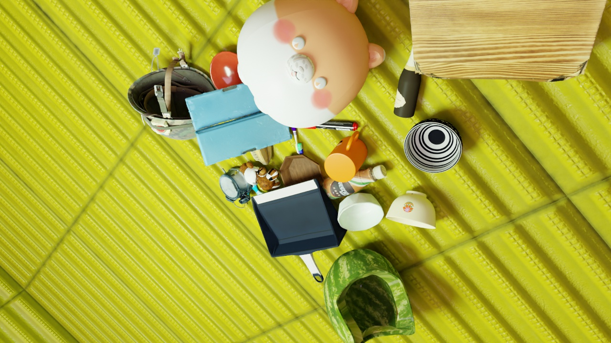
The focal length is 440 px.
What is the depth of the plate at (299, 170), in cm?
117.3
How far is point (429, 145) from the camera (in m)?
0.923
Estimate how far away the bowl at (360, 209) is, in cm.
111.8
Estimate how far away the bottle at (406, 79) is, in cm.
91.6
